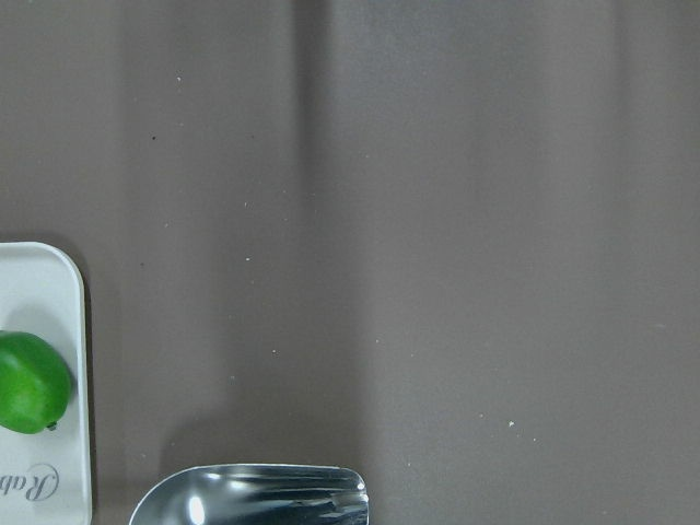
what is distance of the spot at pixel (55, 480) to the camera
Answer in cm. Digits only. 36.0
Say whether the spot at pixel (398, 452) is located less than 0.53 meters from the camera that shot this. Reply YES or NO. YES
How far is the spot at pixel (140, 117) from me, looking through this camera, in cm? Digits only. 34.7
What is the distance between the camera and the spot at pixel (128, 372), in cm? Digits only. 35.4
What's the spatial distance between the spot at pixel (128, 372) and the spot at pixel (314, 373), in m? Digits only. 0.132
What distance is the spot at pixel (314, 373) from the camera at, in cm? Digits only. 33.9
